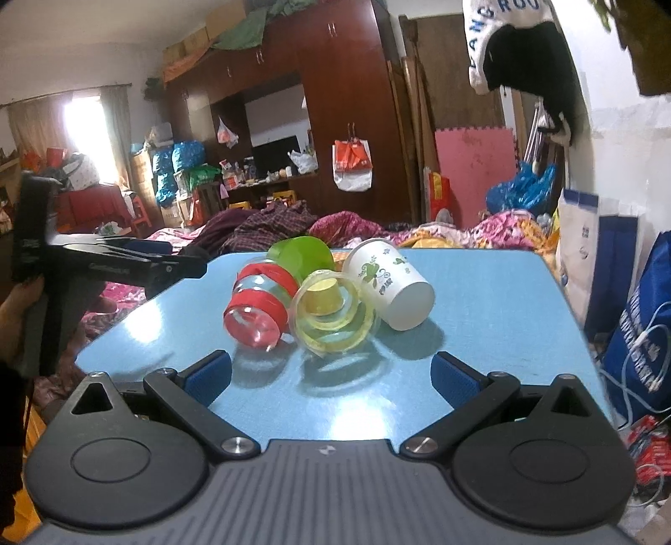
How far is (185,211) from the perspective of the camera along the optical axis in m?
2.718

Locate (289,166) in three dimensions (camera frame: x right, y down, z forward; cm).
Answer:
(-38.9, -107.5, 269.5)

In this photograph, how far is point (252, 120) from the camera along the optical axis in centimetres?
295.4

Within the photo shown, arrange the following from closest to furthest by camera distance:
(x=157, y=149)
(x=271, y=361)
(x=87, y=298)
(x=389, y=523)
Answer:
(x=389, y=523) < (x=87, y=298) < (x=271, y=361) < (x=157, y=149)

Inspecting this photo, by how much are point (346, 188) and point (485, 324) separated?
2.235 meters

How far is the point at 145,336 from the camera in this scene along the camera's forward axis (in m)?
0.342

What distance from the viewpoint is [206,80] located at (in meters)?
2.529

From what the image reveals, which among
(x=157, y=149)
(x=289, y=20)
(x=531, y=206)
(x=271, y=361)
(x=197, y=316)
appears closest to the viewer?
(x=271, y=361)

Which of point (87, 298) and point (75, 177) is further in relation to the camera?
point (75, 177)

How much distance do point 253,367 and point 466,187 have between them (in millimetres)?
2509

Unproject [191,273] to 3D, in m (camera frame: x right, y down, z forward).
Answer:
(-0.115, -0.009, 0.237)

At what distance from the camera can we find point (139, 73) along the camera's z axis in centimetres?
269.0

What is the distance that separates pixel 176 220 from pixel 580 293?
3.172 m

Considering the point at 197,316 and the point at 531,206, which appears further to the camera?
the point at 531,206

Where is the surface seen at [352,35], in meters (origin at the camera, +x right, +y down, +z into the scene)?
(0.154, -1.917, 1.848)

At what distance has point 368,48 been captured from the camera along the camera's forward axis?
1857mm

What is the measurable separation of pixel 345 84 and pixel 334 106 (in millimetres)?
201

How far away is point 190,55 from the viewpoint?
2.452 metres

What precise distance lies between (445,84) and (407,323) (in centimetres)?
266.3

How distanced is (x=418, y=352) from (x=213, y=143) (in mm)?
3239

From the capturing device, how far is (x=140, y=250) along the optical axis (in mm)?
284

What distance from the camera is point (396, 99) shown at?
78.75 inches

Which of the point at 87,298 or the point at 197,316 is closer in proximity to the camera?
the point at 87,298
